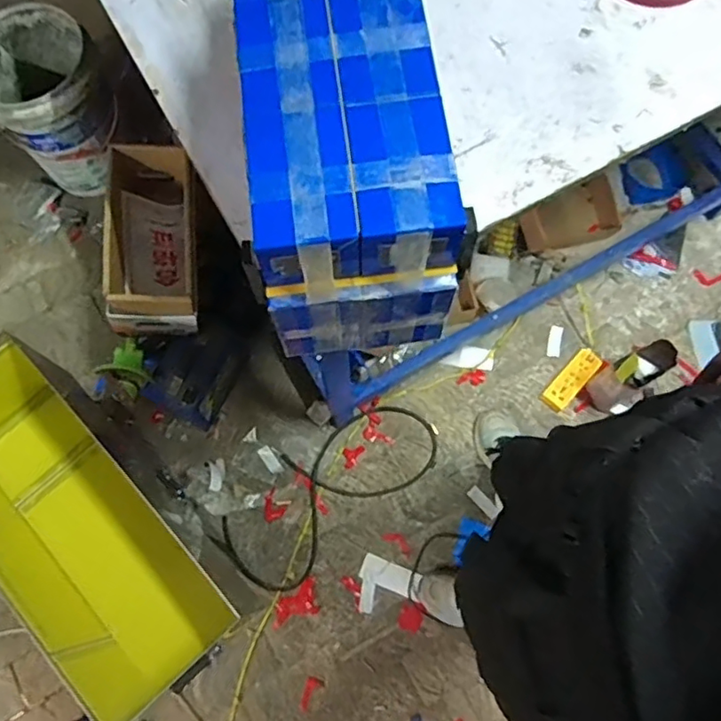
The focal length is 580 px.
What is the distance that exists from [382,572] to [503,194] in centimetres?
89.8

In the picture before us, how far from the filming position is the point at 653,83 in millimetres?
885

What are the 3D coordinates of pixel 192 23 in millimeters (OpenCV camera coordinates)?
(-262, -518, 939)

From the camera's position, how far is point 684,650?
0.259 metres

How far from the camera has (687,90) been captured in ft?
2.860

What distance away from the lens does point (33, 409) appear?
3.891 feet

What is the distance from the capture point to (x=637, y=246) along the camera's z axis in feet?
4.986

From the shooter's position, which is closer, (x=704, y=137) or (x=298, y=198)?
(x=298, y=198)

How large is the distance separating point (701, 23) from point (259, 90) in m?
0.705

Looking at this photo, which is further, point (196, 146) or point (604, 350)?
point (604, 350)

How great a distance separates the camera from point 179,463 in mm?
1410

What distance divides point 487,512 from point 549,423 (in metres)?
0.280

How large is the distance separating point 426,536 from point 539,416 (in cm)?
41.6

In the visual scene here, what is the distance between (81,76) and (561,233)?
4.119 ft

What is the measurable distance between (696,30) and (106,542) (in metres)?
1.317

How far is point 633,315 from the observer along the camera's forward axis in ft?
5.096

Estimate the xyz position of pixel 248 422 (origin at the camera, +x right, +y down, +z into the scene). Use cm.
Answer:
(-28.7, 16.0, 146.5)

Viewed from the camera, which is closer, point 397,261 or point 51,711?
point 397,261

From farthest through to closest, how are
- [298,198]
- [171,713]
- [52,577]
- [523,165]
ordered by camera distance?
1. [171,713]
2. [52,577]
3. [523,165]
4. [298,198]

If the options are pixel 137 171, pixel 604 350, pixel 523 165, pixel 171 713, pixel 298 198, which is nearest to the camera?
pixel 298 198

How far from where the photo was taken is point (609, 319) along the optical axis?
1.551 m

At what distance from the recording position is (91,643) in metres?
0.989

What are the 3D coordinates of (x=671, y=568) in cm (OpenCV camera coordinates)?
(15.1, 10.2, 28.1)
